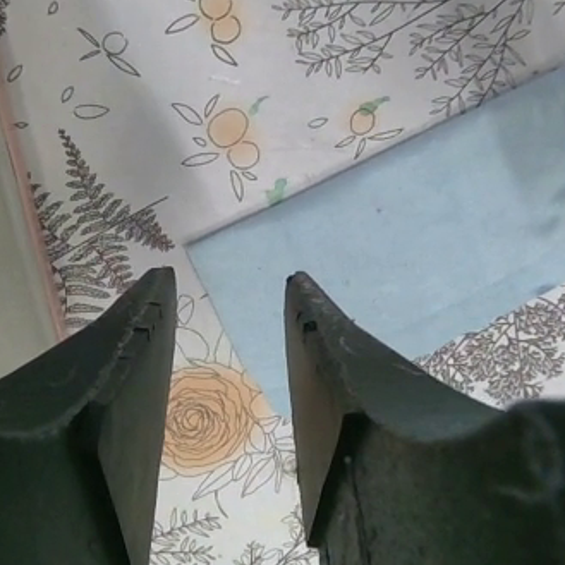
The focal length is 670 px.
Seen from the wrist camera, the light blue cloth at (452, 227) is offset from the fingertips by 75 millimeters right.
In camera coordinates, the light blue cloth has a depth of 227 millimeters.
